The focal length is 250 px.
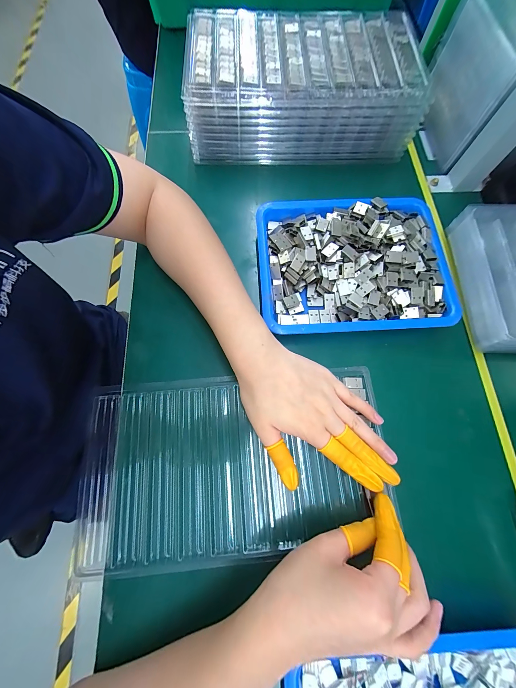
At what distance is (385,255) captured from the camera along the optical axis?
28.1 cm

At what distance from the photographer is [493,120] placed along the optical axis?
292 millimetres

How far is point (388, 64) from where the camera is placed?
305 millimetres

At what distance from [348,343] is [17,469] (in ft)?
1.117

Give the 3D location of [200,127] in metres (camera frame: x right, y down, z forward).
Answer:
(-0.075, -0.281, 0.327)

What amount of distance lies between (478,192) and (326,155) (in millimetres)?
216

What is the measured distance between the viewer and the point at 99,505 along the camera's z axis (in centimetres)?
23.8

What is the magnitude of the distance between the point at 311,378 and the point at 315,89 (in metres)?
0.336

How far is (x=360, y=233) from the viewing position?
29.3cm

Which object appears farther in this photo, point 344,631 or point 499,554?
point 499,554

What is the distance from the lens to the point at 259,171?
0.372 metres

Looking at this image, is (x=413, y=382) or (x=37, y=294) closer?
(x=37, y=294)

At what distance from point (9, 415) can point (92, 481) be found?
0.310ft

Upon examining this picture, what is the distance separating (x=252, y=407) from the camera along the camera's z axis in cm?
23.2

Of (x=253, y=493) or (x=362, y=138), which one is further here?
(x=362, y=138)

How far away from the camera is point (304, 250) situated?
29.0 centimetres

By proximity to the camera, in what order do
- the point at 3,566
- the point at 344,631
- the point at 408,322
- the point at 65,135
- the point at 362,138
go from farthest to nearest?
the point at 3,566 > the point at 362,138 > the point at 408,322 > the point at 65,135 > the point at 344,631

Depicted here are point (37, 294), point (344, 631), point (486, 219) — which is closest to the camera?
point (344, 631)

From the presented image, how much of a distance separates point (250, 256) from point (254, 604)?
329 mm

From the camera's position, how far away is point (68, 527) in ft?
2.874

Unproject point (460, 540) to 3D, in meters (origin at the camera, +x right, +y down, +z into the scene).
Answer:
(0.191, 0.185, 0.238)

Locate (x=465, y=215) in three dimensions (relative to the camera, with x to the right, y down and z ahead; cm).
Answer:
(24.6, -15.3, 29.8)

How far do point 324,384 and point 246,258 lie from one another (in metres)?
0.186
